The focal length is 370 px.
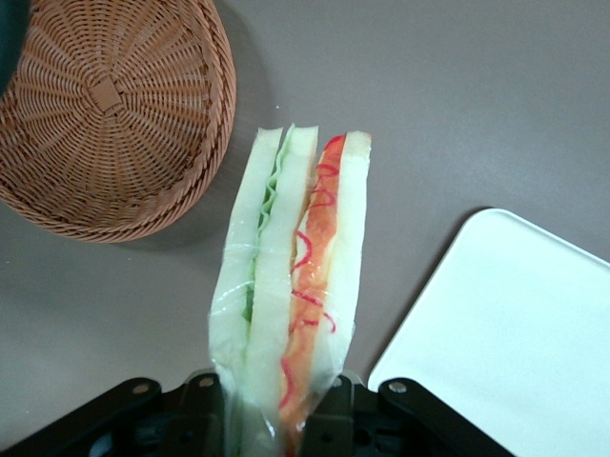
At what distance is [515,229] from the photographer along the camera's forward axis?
0.386m

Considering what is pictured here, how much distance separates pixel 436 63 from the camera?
360 mm

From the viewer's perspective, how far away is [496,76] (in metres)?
0.358

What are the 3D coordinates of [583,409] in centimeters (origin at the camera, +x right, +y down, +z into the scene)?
(31.8, 20.3, 42.4)

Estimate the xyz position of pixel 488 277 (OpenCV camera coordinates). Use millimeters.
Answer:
(196, 48, 400)

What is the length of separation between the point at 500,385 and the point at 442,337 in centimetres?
9.1

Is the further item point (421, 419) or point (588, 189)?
point (588, 189)

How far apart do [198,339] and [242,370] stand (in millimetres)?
359

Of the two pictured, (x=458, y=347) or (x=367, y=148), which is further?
(x=458, y=347)

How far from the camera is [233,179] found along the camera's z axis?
40.1 centimetres

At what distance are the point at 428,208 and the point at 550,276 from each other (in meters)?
0.151

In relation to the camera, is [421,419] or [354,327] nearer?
[421,419]

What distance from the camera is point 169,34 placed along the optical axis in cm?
36.3

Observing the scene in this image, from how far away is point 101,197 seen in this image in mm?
409

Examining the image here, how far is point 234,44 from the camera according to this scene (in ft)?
1.217

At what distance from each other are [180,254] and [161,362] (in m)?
0.147

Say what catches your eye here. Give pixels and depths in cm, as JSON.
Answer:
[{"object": "sandwich", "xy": [291, 287], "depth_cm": 12.6}, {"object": "basket", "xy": [106, 106], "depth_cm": 38.3}]

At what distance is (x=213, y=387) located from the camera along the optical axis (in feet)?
0.372
